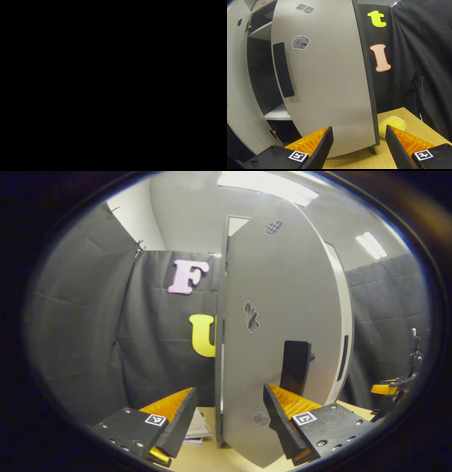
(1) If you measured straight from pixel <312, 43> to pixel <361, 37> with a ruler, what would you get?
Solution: About 12.7 cm
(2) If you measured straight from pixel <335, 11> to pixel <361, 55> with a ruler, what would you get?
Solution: About 16.0 cm
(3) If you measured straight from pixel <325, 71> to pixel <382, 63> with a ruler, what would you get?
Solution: About 82.7 cm
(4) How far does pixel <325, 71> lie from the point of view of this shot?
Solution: About 25.5 cm
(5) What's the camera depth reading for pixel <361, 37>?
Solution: About 25.6 cm
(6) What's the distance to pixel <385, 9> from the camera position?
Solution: About 92.3 cm
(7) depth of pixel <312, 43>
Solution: About 23.6 cm
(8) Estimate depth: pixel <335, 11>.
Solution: About 22.8 cm
